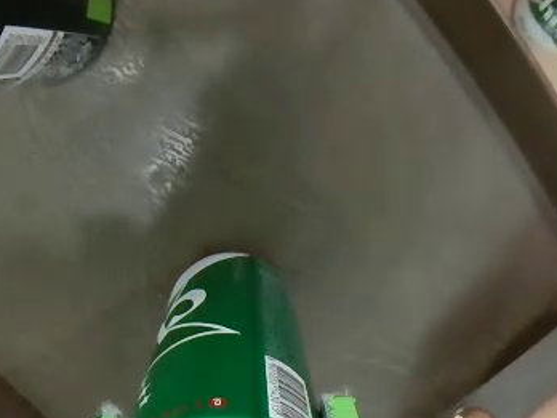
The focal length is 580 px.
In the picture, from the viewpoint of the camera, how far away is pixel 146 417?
115 millimetres

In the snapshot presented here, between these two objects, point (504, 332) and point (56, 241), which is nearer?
point (56, 241)

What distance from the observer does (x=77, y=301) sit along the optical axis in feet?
0.800

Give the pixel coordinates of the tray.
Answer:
(287, 92)

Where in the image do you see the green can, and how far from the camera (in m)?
[224, 380], 0.120 m

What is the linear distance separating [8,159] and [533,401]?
0.877 feet

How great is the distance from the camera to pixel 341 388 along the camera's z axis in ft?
0.872

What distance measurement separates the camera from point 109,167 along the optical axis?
0.757 feet

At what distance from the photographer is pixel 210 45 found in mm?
222

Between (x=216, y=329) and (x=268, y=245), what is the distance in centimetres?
9.9

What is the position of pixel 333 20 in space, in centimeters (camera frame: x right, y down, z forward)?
(2.2, -7.5, 22.2)

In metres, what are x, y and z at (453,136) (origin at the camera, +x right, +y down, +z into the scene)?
(0.074, -0.032, 0.239)

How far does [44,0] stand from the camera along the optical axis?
138 mm

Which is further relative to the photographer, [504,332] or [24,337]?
[504,332]

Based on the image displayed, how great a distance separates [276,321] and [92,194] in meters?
0.108

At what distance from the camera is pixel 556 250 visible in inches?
10.19

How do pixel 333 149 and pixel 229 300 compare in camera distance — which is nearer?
pixel 229 300

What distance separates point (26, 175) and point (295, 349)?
0.462 feet

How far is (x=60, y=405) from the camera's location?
0.256 metres
